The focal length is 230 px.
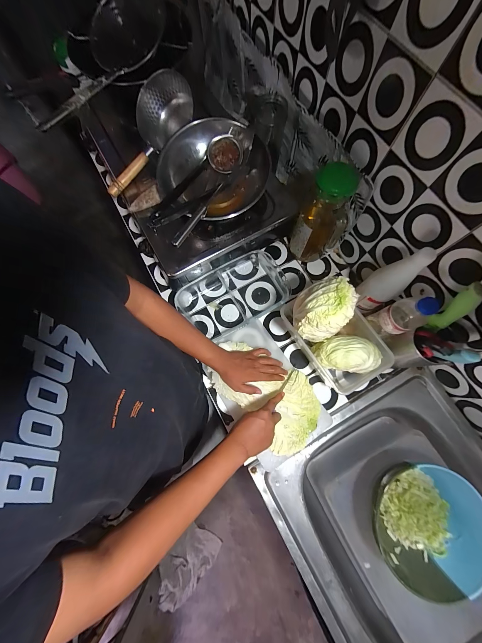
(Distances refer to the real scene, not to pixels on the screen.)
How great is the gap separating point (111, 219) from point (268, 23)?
5.281 ft

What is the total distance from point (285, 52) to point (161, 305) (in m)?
0.60

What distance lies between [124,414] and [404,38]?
61.7cm

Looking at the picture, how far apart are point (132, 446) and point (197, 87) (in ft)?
2.92

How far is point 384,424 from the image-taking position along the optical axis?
601mm

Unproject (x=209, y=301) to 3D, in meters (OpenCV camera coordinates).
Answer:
(-0.089, -0.055, 0.648)

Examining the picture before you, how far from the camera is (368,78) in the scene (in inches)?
15.16

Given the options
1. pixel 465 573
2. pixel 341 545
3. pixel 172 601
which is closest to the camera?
pixel 465 573

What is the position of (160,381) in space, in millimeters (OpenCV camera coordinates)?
(-114, 85, 325)

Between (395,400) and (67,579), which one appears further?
(395,400)

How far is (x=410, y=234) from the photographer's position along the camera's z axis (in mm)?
452

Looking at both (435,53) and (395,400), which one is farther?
(395,400)

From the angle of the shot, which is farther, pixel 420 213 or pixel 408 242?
pixel 408 242

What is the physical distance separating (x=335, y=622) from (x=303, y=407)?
1.324 feet

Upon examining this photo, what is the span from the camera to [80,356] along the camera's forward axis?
0.21 meters

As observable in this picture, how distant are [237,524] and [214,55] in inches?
74.84

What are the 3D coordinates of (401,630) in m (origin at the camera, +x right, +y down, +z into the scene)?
(0.303, 0.583, 0.434)

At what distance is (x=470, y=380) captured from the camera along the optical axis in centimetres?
48.3

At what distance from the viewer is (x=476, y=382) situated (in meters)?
0.47

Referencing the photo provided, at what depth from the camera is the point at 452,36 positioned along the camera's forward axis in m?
0.28

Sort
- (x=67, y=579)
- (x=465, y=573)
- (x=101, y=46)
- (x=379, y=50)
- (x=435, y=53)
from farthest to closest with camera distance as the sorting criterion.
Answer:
(x=101, y=46) > (x=465, y=573) > (x=379, y=50) > (x=435, y=53) > (x=67, y=579)

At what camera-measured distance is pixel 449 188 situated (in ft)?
1.18

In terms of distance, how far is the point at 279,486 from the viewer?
52.3 cm
